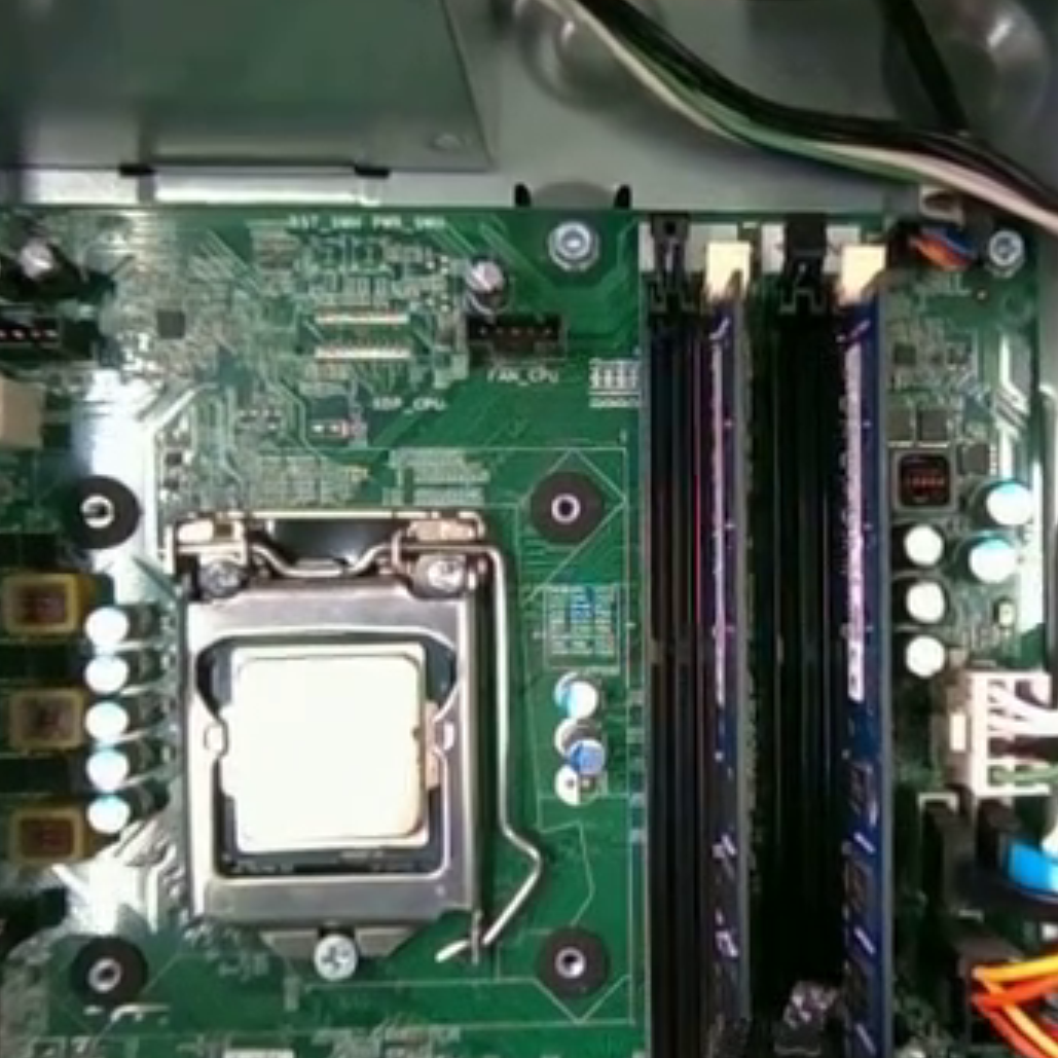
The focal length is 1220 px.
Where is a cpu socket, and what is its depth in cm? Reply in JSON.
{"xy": [340, 649], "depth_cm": 19.4}
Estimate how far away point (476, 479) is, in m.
0.201
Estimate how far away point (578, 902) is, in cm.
20.3
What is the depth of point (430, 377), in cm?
20.0
